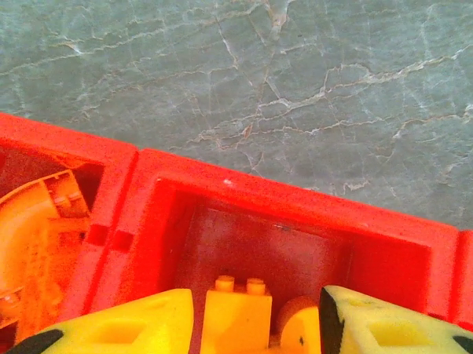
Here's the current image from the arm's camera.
To place the yellow brick at 236,315 at the orange arch at 31,236, the robot would have to move it horizontally to the left in the image.
the on-screen vertical direction for getting the yellow brick at 236,315 to the orange arch at 31,236 is up
